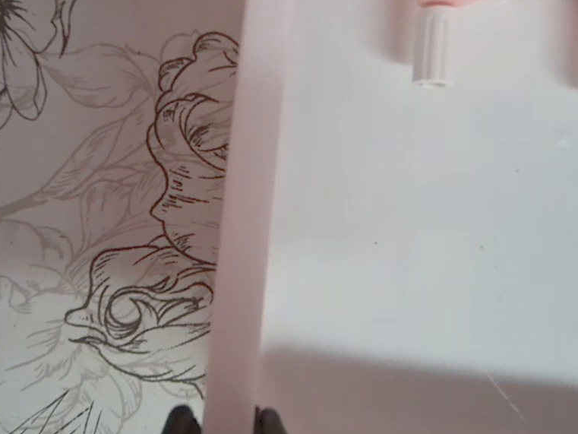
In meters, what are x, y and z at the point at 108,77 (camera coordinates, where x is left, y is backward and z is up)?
(0.053, -0.139, 0.038)

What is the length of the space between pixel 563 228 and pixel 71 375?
148 millimetres

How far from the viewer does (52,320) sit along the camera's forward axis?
14.2 cm

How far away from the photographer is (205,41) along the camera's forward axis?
0.14 m

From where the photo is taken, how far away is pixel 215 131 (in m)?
0.15

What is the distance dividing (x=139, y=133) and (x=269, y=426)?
3.37 inches

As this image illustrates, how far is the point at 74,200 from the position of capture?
140 millimetres

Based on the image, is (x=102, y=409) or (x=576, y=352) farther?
(x=576, y=352)

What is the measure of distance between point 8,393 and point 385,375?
10.7 centimetres

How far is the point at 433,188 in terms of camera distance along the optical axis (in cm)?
15.4

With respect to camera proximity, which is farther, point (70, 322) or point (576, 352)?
point (576, 352)

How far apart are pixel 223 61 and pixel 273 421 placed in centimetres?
9.3

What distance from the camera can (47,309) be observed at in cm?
14.1

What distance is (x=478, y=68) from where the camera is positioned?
15.1cm

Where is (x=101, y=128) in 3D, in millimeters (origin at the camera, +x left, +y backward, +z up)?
(55, -140, 24)

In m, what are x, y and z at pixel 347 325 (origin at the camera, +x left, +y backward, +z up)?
(-0.015, -0.155, -0.028)

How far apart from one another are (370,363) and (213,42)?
98 millimetres

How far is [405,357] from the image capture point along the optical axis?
15.8 centimetres

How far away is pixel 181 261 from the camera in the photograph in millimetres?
148

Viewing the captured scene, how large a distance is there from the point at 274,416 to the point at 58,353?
0.08m
